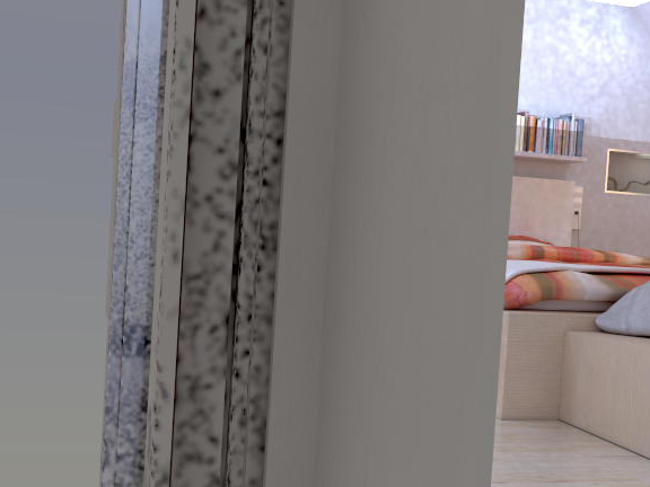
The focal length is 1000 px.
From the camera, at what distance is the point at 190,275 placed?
106 centimetres

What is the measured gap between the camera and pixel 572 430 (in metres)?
3.17

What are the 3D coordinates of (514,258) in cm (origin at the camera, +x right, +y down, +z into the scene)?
(102, 8, 533)

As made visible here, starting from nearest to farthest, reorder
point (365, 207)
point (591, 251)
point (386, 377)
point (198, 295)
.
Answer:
point (386, 377)
point (365, 207)
point (198, 295)
point (591, 251)

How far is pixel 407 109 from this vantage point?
0.84 m

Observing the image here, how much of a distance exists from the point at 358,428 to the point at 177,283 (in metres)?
0.23

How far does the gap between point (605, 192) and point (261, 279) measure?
5972 millimetres

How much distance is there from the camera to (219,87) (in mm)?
1058

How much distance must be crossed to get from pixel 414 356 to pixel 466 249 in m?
0.13

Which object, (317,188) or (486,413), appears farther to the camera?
(317,188)

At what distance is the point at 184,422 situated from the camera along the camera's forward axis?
3.49ft

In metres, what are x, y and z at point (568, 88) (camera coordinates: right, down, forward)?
(1.62, -1.03, 6.61)

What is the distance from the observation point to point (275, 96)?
108cm

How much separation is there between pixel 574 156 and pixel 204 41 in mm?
5661

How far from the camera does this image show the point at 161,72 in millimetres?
1932

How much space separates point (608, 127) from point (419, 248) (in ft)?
20.5

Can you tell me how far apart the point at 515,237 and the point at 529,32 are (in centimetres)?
136

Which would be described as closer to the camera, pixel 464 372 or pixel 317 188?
pixel 464 372

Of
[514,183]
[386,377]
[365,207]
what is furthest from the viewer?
[514,183]

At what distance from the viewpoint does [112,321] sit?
193 cm

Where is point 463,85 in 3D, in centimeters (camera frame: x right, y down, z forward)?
(10, -11, 72)

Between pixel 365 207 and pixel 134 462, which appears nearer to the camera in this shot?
pixel 365 207

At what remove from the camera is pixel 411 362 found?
0.79 meters
